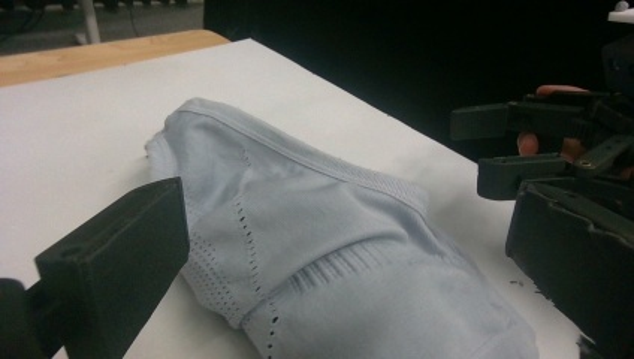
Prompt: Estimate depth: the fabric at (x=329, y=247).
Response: It's 15.5 cm away.

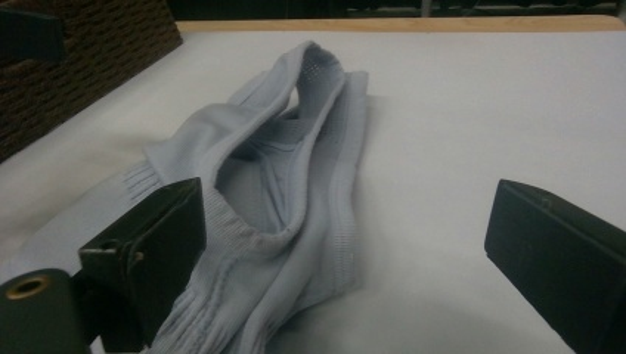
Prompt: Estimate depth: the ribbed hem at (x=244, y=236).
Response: It's 13.5 cm away.

